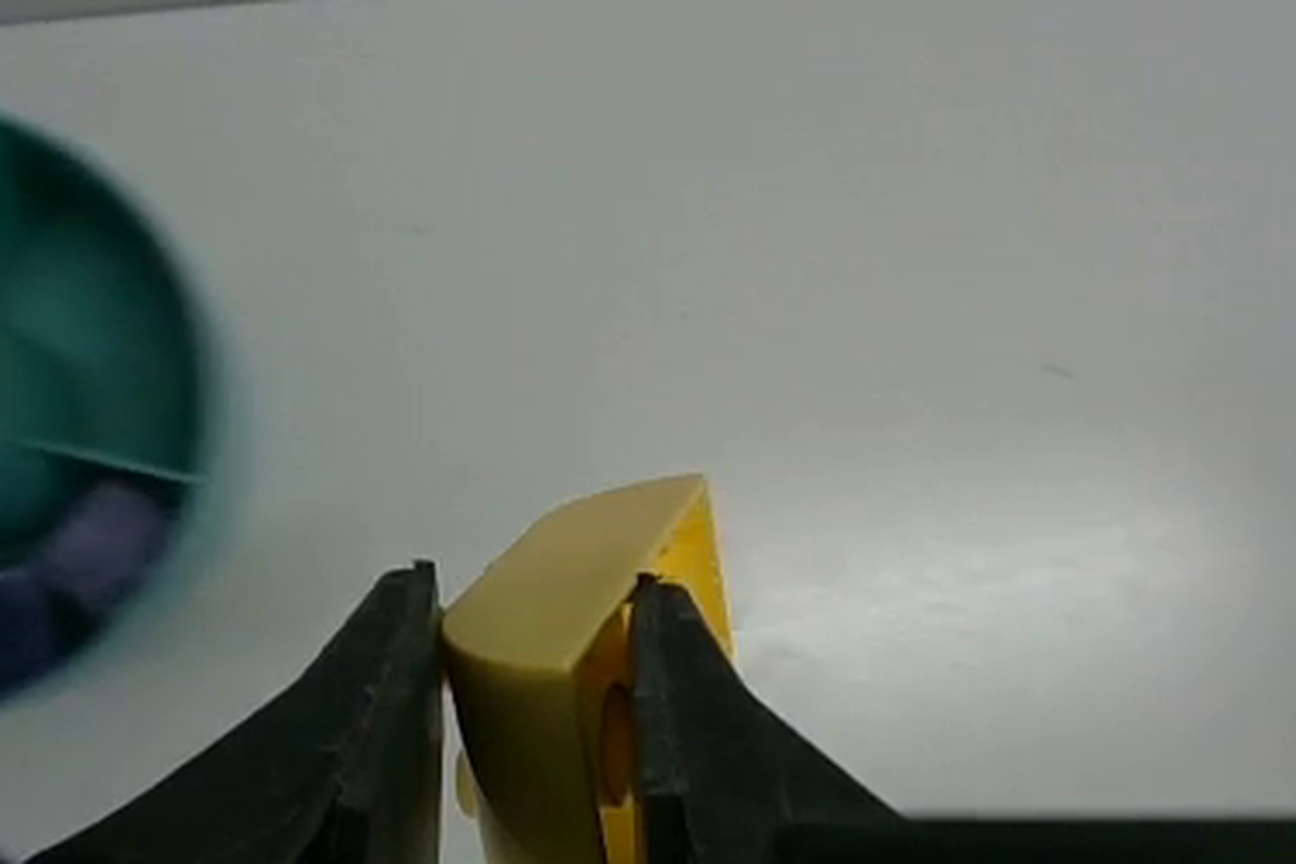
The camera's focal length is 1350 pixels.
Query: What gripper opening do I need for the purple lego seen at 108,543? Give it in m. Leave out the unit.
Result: 0.031
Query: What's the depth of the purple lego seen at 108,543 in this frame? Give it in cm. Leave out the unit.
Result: 33.8
